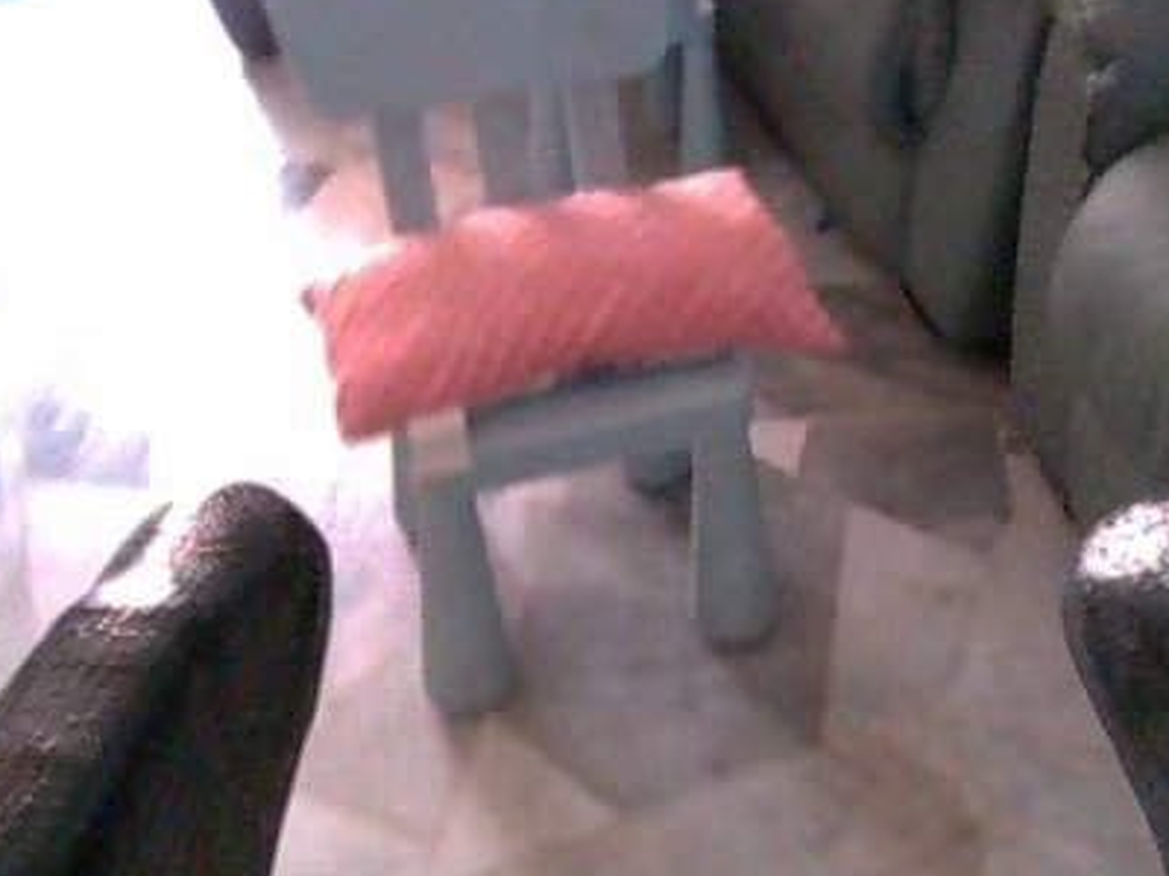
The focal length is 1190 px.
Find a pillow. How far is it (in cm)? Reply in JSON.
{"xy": [511, 300], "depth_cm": 98.7}
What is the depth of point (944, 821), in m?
1.02
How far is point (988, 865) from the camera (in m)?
0.98
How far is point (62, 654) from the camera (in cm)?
7.3
